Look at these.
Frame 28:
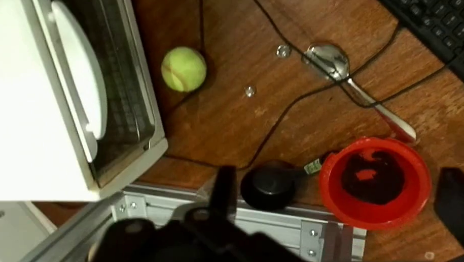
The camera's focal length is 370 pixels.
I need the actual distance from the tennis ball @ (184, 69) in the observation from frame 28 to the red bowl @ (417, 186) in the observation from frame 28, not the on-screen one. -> About 0.358 meters.
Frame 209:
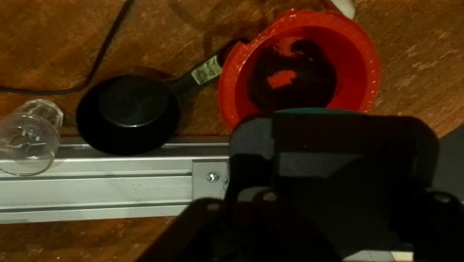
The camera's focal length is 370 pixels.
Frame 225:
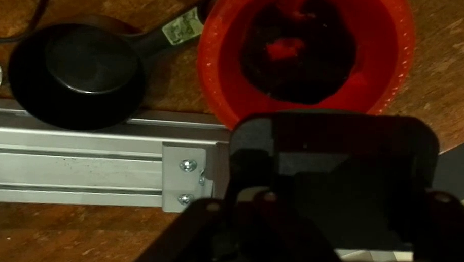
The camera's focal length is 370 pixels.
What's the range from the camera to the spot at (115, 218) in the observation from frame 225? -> About 0.406 meters.
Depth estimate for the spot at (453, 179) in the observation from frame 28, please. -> About 0.137 meters.
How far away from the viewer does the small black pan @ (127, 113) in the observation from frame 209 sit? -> About 0.378 meters.
